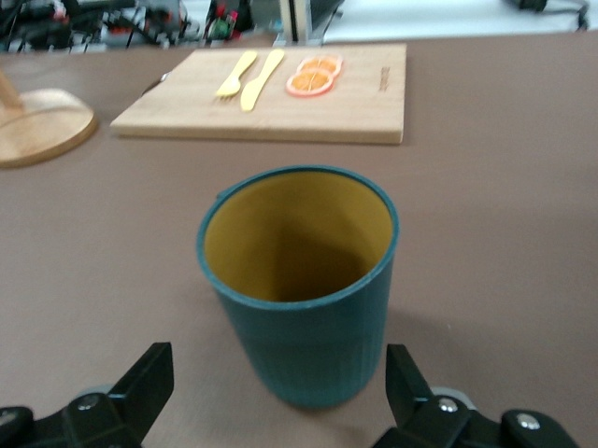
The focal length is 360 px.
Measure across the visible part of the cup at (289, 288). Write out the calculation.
Actual size ≈ 11.2 cm
Edges: (275, 393), (307, 167)
Apparent size = √((307 − 275)² + (393 − 167)²) = 228 px
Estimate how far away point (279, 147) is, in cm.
37.3
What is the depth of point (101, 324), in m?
0.237
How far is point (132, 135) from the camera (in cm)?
42.0
